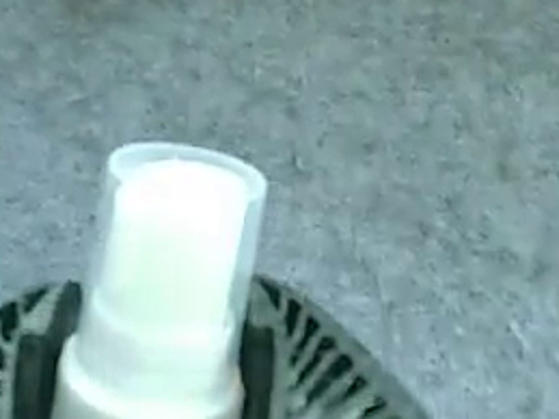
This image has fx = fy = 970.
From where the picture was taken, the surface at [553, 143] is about 0.306 m away.
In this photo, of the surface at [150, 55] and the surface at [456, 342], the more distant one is the surface at [150, 55].
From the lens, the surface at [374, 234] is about 0.283 m away.
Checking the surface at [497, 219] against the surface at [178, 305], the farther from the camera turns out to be the surface at [497, 219].
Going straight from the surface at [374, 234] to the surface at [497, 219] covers 0.036 m.
